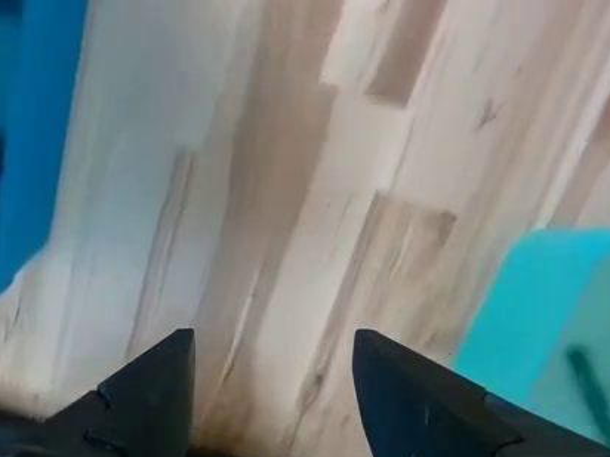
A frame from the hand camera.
<question>How far off is the blue bin @ (572, 296) from whoever took this picture? Report lengths in millimetres. Spell it out.</question>
<answer>Two hundred thirty-eight millimetres</answer>
